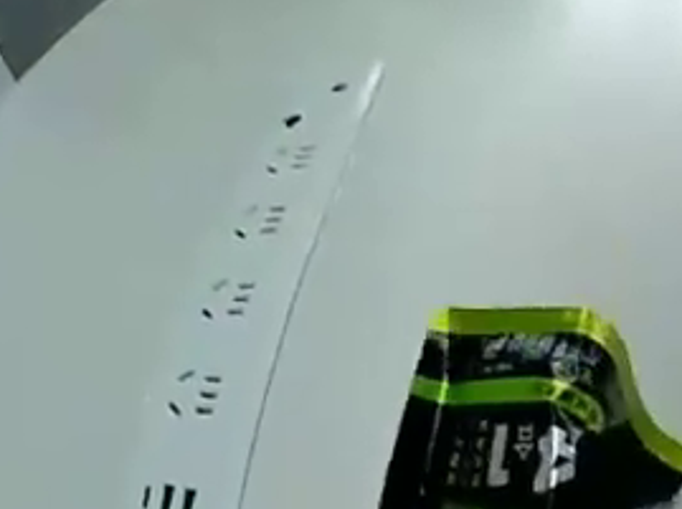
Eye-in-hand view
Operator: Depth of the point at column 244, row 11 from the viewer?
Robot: 45.3 cm
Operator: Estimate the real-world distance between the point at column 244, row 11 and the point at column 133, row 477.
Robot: 40.5 cm
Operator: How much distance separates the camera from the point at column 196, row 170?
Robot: 29.1 cm
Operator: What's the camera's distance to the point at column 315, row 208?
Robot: 23.8 cm
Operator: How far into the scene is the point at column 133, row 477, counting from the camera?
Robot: 18.2 cm
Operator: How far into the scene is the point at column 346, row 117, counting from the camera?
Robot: 27.8 cm
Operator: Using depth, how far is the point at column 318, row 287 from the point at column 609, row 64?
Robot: 20.0 cm
